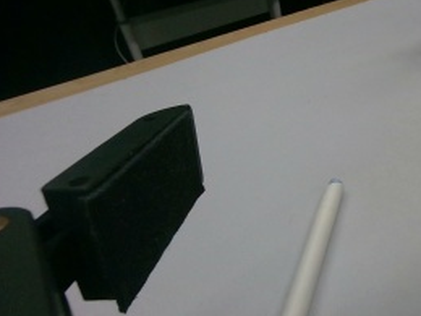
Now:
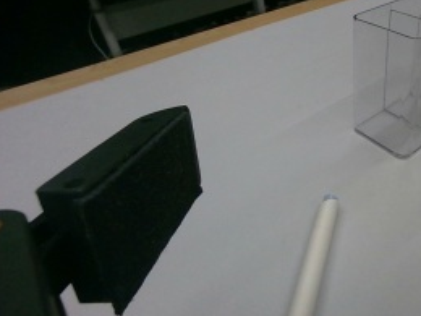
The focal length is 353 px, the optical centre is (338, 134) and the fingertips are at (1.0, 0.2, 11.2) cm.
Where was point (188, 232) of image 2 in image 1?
[193, 232]
